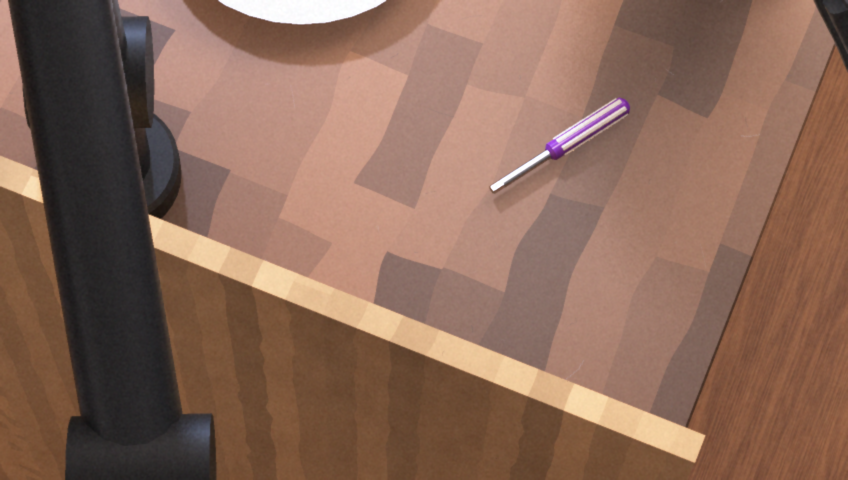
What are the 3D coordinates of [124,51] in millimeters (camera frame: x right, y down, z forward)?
(-207, -130, 1705)

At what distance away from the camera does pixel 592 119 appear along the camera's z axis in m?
1.948

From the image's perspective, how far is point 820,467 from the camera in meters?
2.709

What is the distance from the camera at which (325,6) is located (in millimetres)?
1977

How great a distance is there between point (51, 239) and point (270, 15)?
52.1 cm

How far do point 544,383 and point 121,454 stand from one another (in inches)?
11.84

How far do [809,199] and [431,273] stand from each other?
1.008 metres

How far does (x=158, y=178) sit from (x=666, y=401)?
1.398 feet

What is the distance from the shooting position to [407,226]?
193.0 centimetres

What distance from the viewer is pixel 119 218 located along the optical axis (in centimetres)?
147.2

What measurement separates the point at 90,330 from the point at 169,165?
44.6 centimetres

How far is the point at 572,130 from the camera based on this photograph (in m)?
1.945

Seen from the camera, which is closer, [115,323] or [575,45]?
[115,323]

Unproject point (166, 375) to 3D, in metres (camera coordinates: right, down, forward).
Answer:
(-0.156, 0.082, 1.490)

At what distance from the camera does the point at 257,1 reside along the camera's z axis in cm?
197.7

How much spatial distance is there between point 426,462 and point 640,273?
227 millimetres

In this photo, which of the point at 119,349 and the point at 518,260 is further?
the point at 518,260

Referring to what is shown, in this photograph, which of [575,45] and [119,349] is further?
[575,45]

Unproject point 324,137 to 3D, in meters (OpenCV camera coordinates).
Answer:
(-0.079, -0.081, 1.955)

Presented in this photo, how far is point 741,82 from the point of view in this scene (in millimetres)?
1980

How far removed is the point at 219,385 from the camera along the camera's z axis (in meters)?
1.896
